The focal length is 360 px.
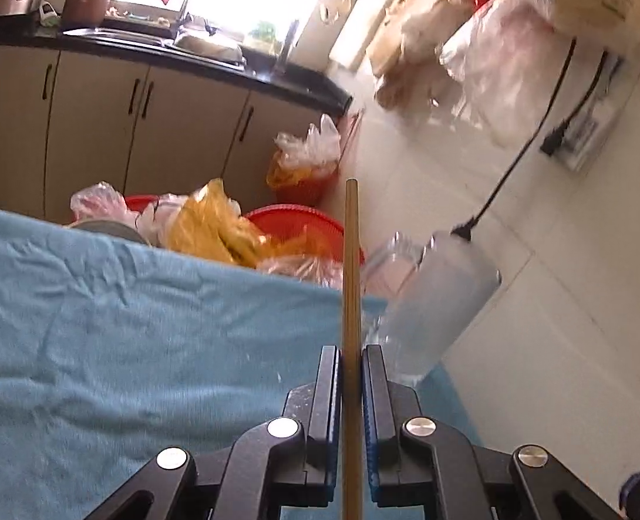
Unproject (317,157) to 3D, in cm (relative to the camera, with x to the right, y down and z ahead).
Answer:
(-1.1, -30.4, 104.6)

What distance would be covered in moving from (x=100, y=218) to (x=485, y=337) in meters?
0.726

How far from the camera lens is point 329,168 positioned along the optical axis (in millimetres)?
1091

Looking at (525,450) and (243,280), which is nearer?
(525,450)

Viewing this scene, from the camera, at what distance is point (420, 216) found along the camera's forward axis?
700mm

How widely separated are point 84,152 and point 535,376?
4.764 ft

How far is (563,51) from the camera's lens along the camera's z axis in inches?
15.00

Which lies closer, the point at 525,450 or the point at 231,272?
the point at 525,450

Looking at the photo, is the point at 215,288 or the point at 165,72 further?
the point at 165,72

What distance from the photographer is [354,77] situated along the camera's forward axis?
120.4 centimetres

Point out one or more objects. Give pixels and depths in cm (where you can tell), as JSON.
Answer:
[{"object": "blue cloth", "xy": [32, 342]}, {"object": "wooden chopstick", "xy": [352, 283], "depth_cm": 14.2}]

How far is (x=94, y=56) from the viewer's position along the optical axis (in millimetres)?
895

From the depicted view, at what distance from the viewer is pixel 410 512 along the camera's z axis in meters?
0.236

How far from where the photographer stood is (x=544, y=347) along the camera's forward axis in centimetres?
39.2

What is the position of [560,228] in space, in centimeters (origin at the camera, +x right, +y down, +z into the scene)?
(31.8, -4.3, 40.3)

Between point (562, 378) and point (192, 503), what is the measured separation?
45.0 centimetres

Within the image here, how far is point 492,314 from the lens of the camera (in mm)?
488

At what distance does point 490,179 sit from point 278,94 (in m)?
0.851
